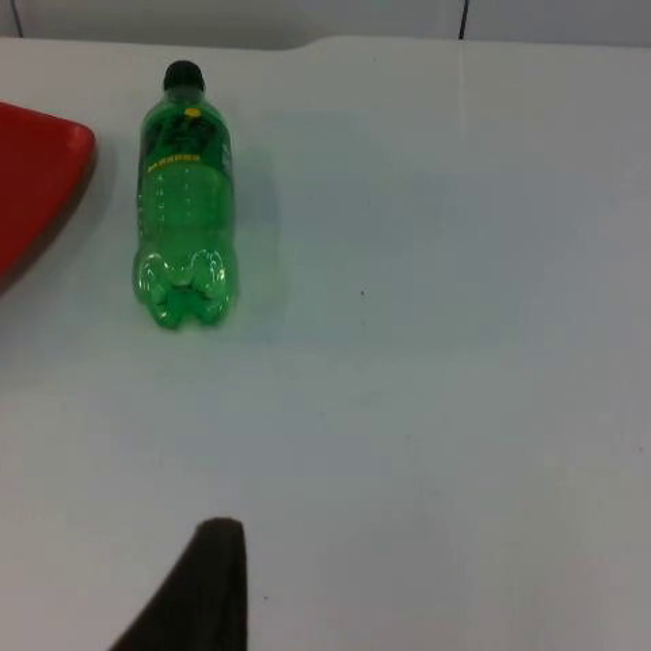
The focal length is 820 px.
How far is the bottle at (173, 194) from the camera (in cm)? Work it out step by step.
Actual size: about 6.0 cm
Edge pixels: (137, 194), (232, 194)
Size in pixels = 232 - 137 = 95 px
Distance = focal length * actual size / size in pixels = 820 * 6.0 / 95 = 51.8 cm
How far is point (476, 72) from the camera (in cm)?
69.8
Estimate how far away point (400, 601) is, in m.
0.399
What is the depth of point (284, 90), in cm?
68.4
